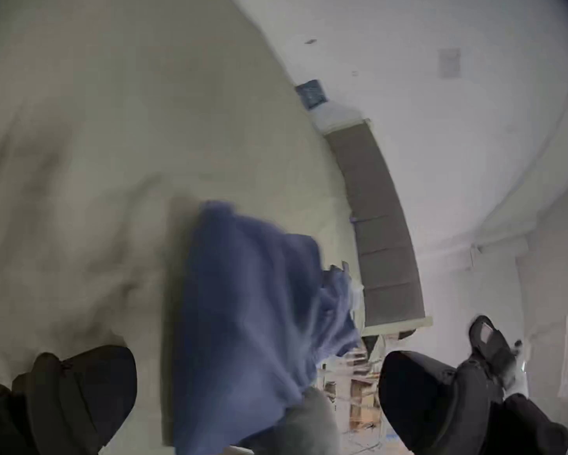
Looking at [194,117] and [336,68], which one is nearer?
[194,117]

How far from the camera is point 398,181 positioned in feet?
6.46

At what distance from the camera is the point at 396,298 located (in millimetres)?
866

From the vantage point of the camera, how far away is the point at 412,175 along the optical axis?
1.89 m

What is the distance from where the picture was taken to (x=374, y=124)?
1.34m

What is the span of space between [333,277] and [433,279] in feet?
17.80

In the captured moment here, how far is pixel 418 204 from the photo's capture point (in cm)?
238.8

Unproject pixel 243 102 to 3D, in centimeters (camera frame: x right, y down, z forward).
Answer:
(-5.0, -16.6, 26.1)

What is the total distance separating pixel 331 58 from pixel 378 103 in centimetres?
44.4

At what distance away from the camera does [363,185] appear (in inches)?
43.55

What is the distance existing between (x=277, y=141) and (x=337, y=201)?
0.53m

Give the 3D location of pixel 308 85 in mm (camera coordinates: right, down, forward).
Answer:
(150, -783, 1071)

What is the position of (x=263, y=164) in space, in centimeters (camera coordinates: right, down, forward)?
(-2.5, -7.8, 26.7)

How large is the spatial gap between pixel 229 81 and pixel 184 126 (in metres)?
0.14

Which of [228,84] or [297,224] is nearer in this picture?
[228,84]

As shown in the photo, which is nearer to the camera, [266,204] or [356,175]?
[266,204]

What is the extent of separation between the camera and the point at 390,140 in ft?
4.88

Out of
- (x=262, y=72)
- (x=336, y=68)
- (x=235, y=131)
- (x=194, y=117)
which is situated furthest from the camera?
(x=336, y=68)

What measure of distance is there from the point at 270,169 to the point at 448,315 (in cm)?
570.1

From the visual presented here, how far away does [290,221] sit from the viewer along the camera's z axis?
1.039 feet

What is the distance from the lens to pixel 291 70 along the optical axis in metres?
0.97

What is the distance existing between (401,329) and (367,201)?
0.62m

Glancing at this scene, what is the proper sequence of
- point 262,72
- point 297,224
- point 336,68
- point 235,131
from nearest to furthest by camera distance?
1. point 235,131
2. point 297,224
3. point 262,72
4. point 336,68
